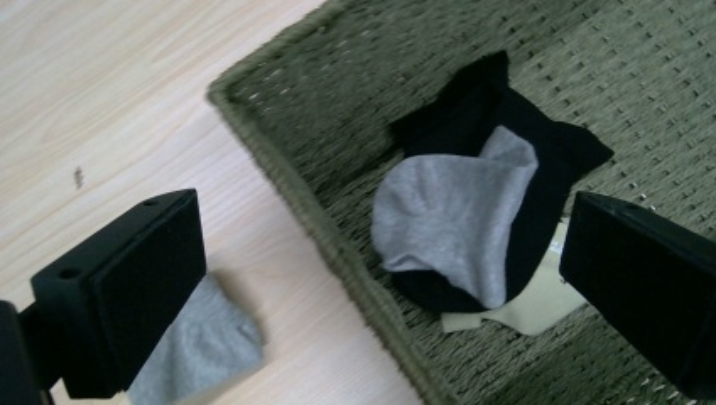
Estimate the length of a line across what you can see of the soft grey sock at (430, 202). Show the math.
Physical span: about 7.8 cm
Endpoints: (378, 190), (511, 221)
Span in the image = sqrt((511 - 378)^2 + (221 - 190)^2) = 137 px
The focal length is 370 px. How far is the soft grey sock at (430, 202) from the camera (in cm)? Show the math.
Depth = focal length * physical span / span in the image = 370 * 7.8 / 137 = 21.1 cm
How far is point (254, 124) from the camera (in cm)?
16.2
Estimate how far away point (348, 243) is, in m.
0.250
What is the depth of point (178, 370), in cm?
25.0
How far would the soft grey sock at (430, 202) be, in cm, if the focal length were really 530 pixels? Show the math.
Depth = focal length * physical span / span in the image = 530 * 7.8 / 137 = 30.2 cm
